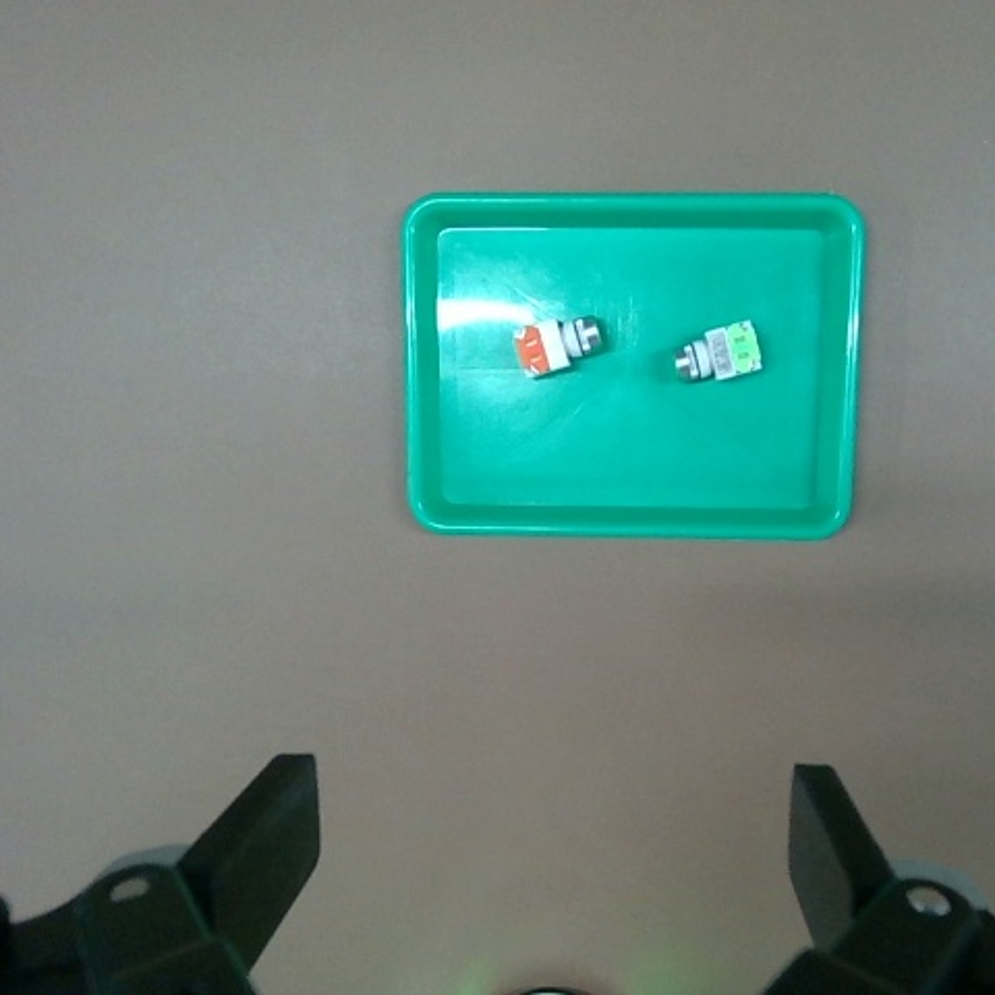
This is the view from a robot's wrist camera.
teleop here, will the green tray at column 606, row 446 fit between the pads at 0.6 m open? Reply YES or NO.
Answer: YES
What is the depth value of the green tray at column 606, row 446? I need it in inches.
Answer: It's about 24.9 in away.
